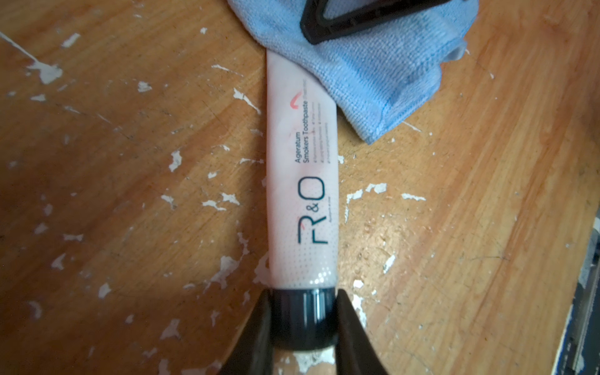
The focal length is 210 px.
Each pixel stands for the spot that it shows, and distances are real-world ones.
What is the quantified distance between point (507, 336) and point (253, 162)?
20.1cm

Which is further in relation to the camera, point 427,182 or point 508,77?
point 508,77

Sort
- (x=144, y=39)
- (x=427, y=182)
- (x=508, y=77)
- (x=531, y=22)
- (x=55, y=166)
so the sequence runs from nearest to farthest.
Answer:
(x=55, y=166) → (x=144, y=39) → (x=427, y=182) → (x=508, y=77) → (x=531, y=22)

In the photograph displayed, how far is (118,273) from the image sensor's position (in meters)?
0.098

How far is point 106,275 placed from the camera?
3.82 inches

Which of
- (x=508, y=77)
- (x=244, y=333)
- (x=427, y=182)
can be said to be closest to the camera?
(x=244, y=333)

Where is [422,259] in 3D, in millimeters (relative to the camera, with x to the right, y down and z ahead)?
(80, 47, 138)

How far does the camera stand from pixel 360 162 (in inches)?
5.54

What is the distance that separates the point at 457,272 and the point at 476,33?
20.7 centimetres

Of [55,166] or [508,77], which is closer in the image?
[55,166]

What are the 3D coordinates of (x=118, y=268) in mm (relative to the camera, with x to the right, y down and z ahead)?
(-86, 38, 99)

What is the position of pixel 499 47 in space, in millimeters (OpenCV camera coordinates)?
(193, -124, 203)

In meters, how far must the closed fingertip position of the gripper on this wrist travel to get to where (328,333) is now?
0.028

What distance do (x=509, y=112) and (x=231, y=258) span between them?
0.255 m

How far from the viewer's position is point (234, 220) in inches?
4.52

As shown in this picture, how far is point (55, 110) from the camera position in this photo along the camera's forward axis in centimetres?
10.5

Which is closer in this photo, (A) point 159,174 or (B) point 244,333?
(B) point 244,333

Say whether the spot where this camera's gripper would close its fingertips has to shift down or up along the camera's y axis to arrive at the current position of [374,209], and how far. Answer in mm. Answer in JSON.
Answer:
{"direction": "up", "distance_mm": 35}

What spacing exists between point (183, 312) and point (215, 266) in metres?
0.023

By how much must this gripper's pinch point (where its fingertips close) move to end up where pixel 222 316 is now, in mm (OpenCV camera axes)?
(-39, 12, 9)

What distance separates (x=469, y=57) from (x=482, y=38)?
33 mm

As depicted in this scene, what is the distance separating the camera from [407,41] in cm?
11.1

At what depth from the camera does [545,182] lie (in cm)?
18.1

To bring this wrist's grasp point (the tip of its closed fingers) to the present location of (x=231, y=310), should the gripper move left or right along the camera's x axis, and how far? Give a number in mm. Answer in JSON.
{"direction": "left", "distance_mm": 36}

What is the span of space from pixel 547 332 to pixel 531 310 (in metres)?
0.018

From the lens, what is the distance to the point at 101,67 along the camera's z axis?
115 millimetres

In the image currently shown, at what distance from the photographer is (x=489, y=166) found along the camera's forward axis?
6.65 inches
